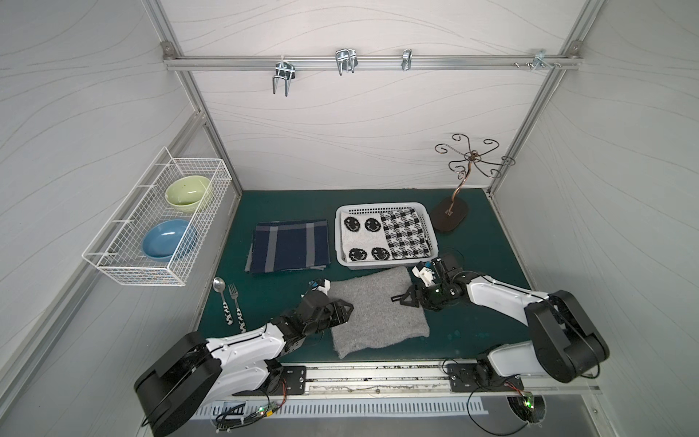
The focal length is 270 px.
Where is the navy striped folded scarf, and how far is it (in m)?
(275, 245), 1.013 m
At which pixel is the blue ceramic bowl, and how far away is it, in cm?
(165, 240), 66.9 cm
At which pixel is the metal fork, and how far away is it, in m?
(233, 292), 0.919 m
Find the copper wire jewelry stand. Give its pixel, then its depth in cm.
(449, 214), 112.4 cm
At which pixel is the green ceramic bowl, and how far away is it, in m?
(185, 193), 0.746 m
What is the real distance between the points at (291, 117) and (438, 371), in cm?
97.3
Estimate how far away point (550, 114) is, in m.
0.914
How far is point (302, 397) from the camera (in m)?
0.721
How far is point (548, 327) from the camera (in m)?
0.448
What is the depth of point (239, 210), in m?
1.172
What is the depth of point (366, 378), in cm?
76.4
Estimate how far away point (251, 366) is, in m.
0.590
